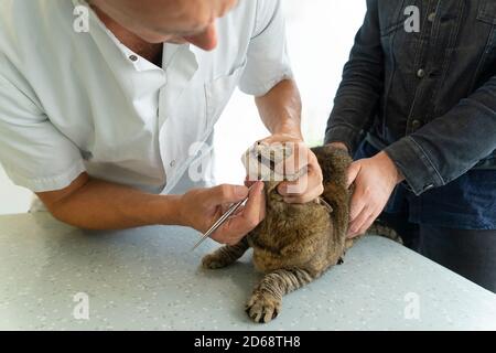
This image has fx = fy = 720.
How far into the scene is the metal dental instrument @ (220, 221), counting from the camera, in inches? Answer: I'd say 45.2 inches.
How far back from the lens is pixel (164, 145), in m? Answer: Its depth is about 1.262 meters.
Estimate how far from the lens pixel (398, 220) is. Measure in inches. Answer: It's about 58.8 inches away.
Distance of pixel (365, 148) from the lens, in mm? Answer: I'd estimate 1535 millimeters.
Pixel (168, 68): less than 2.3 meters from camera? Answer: Yes.
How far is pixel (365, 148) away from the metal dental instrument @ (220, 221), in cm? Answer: Just about 50.3 centimeters.
